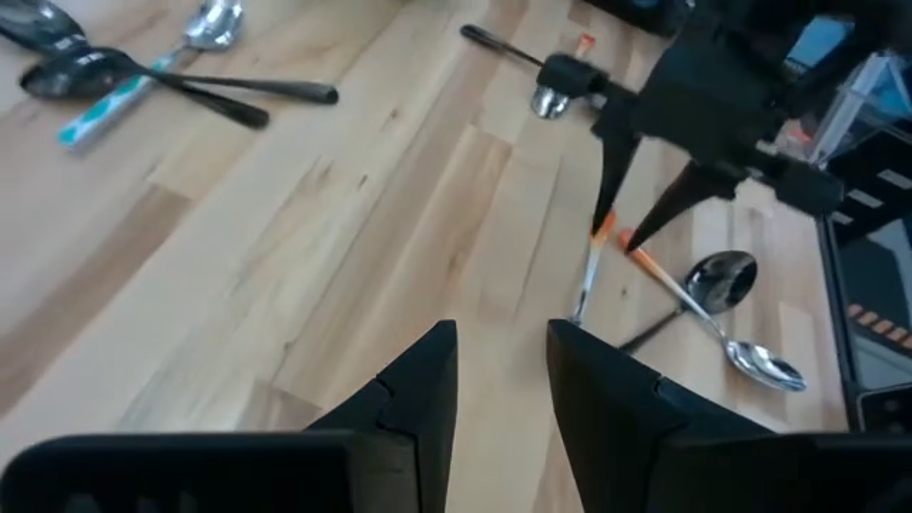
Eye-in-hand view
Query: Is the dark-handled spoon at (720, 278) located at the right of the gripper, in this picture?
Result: Yes
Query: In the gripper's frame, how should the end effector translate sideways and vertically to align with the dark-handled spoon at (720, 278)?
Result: Right by 192 mm, down by 80 mm
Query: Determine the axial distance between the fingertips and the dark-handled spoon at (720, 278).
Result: Approximately 237 mm
